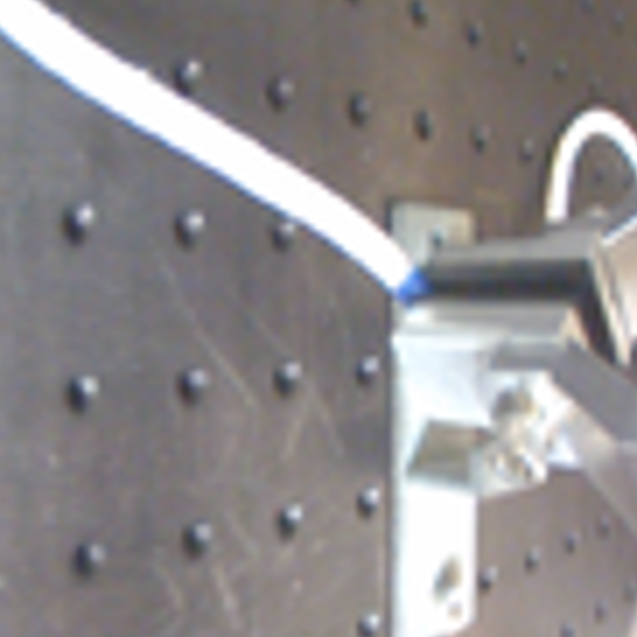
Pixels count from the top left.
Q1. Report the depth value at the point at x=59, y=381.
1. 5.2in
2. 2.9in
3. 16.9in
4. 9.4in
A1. 1.

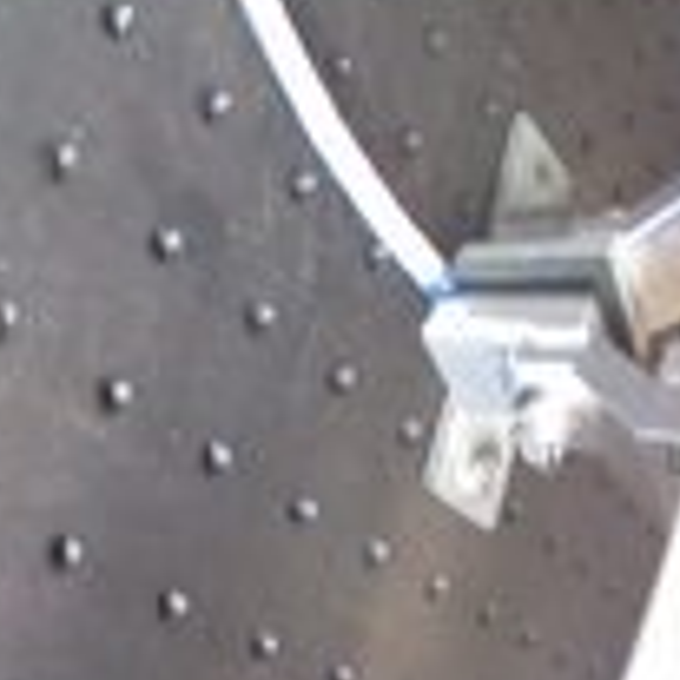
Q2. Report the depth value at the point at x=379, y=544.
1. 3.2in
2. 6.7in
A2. 2.

